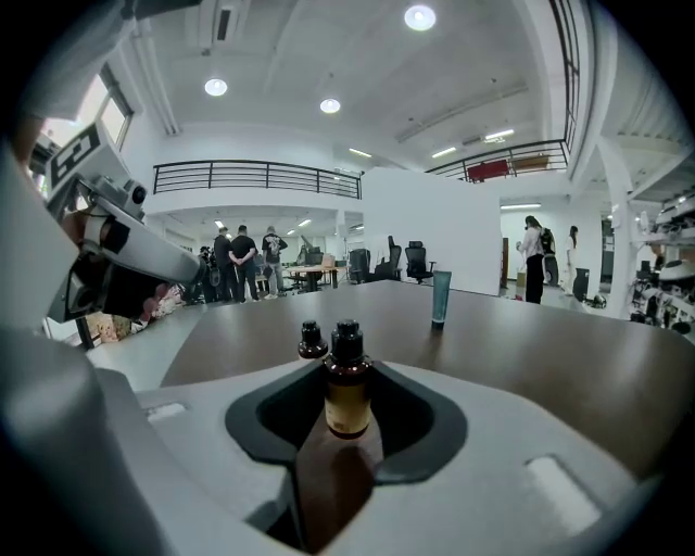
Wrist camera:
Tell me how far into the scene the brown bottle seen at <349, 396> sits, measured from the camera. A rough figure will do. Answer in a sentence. The camera depth at the brown bottle seen at <349, 396> is 0.1 meters.
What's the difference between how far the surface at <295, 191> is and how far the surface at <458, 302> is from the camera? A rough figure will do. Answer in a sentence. The front-to-back separation from the surface at <458, 302> back to the surface at <295, 191> is 3.6 meters.
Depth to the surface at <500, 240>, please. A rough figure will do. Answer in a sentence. The camera sees the surface at <500, 240> at a depth of 2.3 meters.
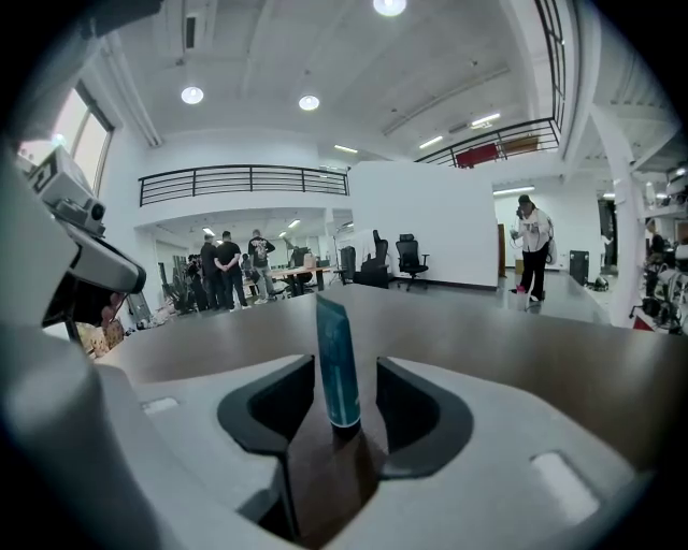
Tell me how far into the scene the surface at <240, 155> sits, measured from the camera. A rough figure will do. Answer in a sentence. The camera depth at the surface at <240, 155> is 3.4 meters.
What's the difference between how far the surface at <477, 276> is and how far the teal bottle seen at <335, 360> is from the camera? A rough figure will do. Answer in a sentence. The front-to-back separation from the teal bottle seen at <335, 360> back to the surface at <477, 276> is 2.4 meters.
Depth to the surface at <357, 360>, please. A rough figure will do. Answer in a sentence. The camera sees the surface at <357, 360> at a depth of 0.2 meters.
